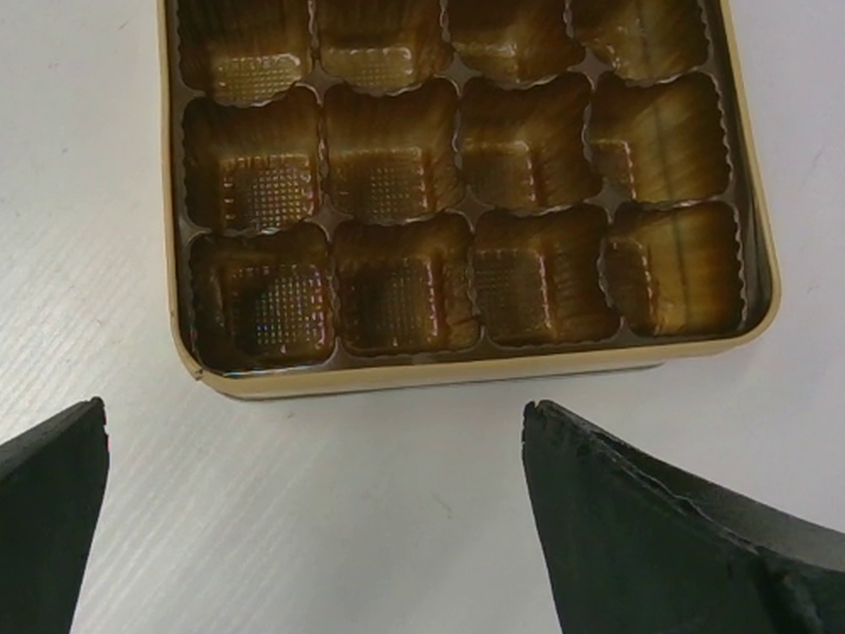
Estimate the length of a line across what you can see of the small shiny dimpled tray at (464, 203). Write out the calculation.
Real size ≈ 18.1 cm
Opposite edges: (168, 162), (751, 144)
Size in pixels = √((751 - 168)² + (162 - 144)²) = 583 px
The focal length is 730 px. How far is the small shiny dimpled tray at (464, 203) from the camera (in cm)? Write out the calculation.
Distance from the camera = focal length · real size / size in pixels = 730 · 18.1 / 583 = 22.7 cm
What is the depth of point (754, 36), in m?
0.294
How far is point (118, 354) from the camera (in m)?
0.264
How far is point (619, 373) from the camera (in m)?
0.271
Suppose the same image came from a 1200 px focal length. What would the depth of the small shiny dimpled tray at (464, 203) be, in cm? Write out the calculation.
Distance from the camera = focal length · real size / size in pixels = 1200 · 18.1 / 583 = 37.3 cm
